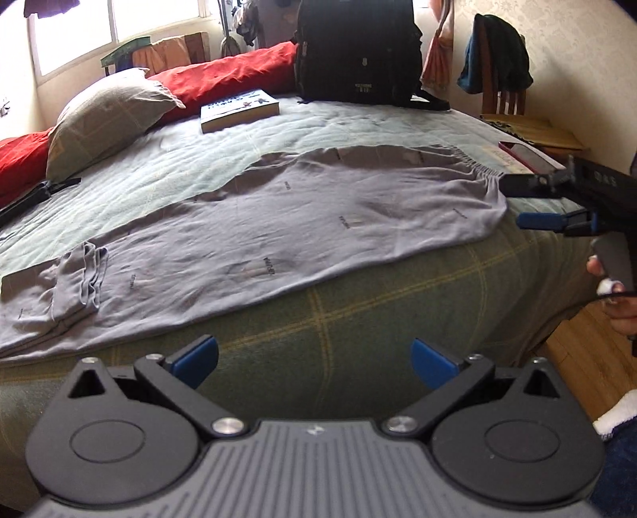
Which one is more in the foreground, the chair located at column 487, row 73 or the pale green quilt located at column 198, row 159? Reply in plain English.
It looks like the pale green quilt is nearer.

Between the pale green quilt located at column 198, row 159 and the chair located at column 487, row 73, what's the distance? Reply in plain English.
121.5 cm

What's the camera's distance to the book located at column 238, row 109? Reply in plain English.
60.6 cm from the camera.

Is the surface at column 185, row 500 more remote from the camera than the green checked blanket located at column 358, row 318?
nope

